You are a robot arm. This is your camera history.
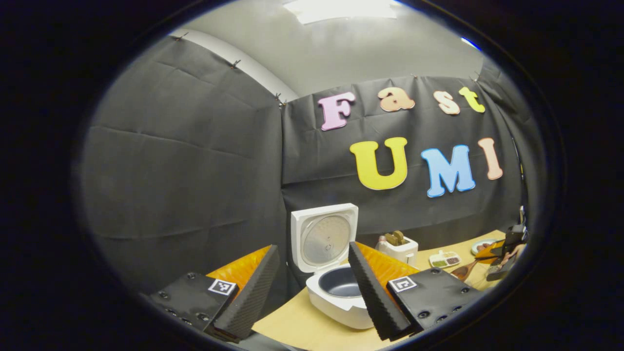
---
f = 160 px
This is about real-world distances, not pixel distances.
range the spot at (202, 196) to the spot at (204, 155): 21 centimeters
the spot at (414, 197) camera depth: 76 centimeters
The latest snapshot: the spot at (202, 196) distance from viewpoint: 56 centimeters
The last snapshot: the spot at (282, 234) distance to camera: 104 centimeters
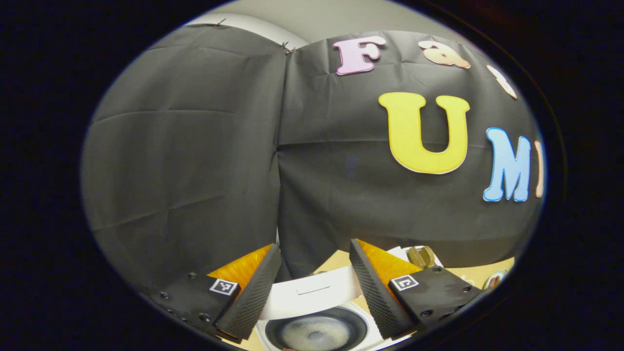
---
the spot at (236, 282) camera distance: 7 centimeters
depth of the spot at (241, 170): 59 centimeters
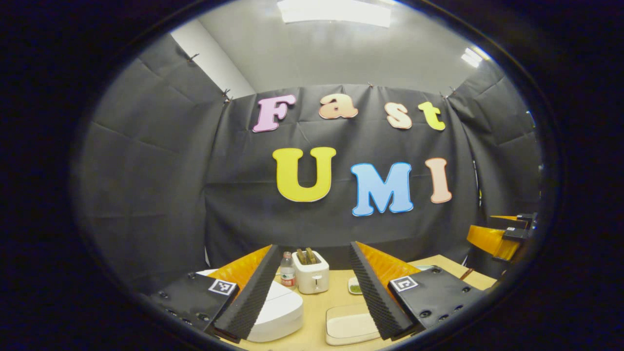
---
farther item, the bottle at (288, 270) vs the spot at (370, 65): The spot at (370, 65)
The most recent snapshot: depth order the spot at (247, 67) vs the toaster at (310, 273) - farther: The spot at (247, 67)
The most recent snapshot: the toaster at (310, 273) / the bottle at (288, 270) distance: 10 centimeters
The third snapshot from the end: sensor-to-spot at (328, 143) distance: 105 centimeters
